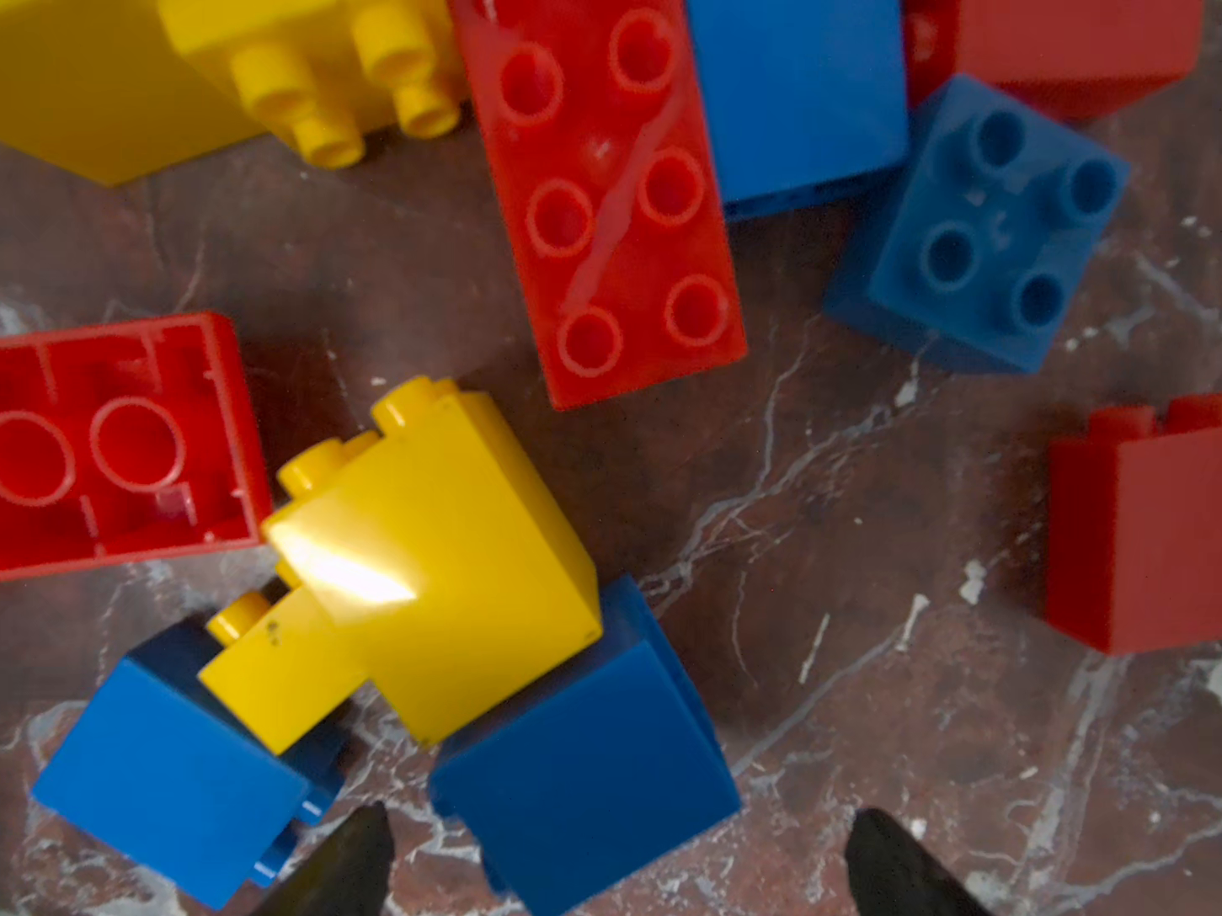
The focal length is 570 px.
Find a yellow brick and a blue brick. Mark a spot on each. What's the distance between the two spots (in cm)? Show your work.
Yellow brick: pixel (437, 541), depth ≈ 7.9 cm
Blue brick: pixel (584, 752), depth ≈ 8.7 cm
Offset in the image plane ≈ 3.7 cm
Depth offset = 8.7 - 7.9 = 0.8 cm
Straight-line distance = √(offset in the image plane² + depth offset²) = √(3.7² + 0.8²) = 3.8 cm
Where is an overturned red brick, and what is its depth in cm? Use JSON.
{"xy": [61, 447], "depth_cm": 8.6}
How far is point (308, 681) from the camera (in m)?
0.098
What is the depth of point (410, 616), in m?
0.081
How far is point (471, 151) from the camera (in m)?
0.099
